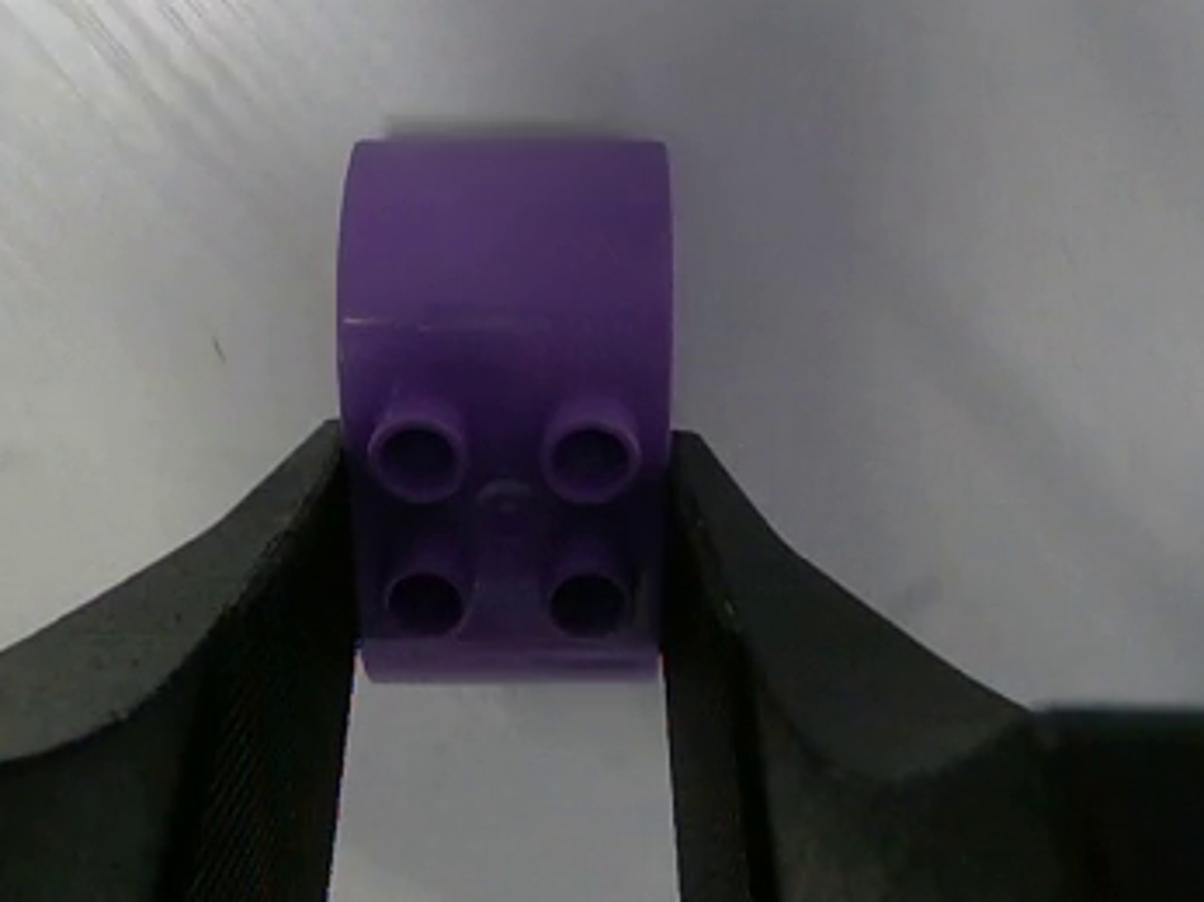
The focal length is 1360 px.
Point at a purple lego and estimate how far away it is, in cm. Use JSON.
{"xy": [508, 261], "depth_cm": 12.5}
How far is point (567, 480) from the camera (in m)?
0.125
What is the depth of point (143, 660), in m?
0.084
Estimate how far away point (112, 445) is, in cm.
15.5
